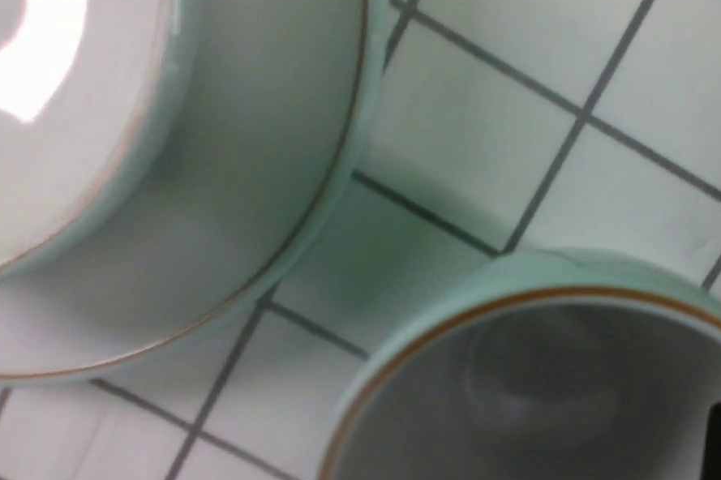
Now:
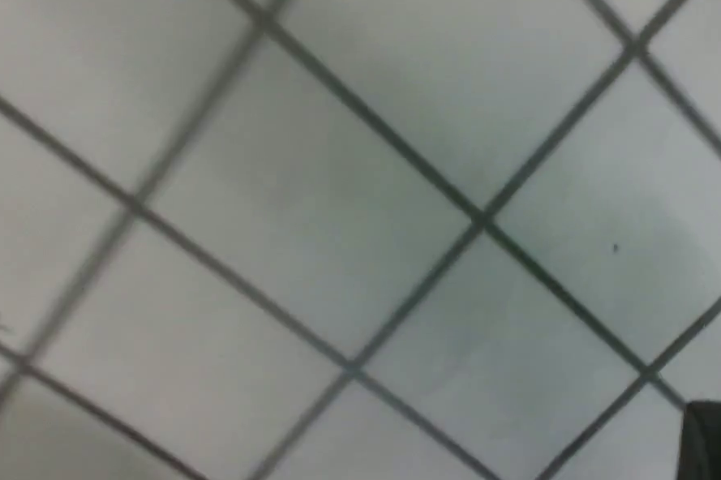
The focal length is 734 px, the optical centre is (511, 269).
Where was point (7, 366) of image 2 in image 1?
out of view
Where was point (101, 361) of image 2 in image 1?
out of view
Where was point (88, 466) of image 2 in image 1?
out of view
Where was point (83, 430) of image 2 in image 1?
out of view
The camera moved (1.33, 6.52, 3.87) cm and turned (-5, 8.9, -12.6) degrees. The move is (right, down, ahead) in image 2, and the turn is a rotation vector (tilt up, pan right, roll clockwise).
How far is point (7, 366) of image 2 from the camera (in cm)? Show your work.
Match in image 1: out of view, so can't triangulate
Estimated depth ≈ 16.3 cm
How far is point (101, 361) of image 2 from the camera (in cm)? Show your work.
Match in image 1: out of view, so can't triangulate
Estimated depth ≈ 16.5 cm
